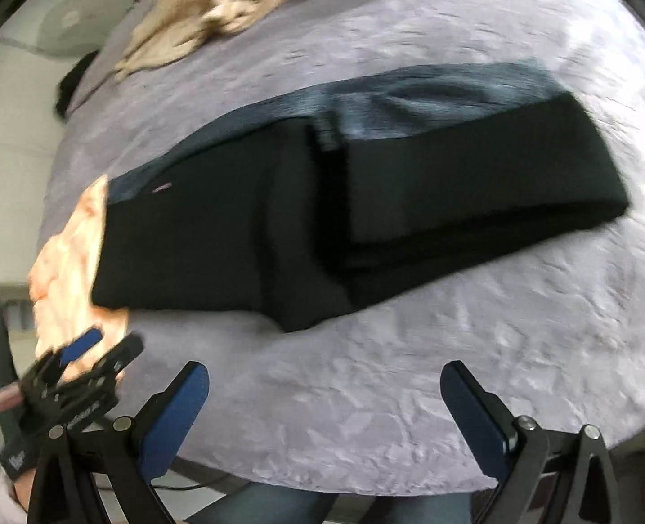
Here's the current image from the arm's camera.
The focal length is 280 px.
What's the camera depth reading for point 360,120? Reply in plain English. Seen from the camera, point 360,120 lies at a depth of 198 millimeters.
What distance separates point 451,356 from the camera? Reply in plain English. As far as I can tell, point 451,356 is 176 millimeters from the camera.
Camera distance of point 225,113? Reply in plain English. The camera is separated from point 225,113 by 273 millimeters.
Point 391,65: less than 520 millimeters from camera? yes
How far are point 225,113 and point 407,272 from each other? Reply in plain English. Taking depth into account, point 225,113 and point 407,272 are 263 millimeters apart.
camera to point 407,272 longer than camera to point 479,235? yes
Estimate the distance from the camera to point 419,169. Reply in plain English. The camera sees point 419,169 at a depth of 176 millimeters.
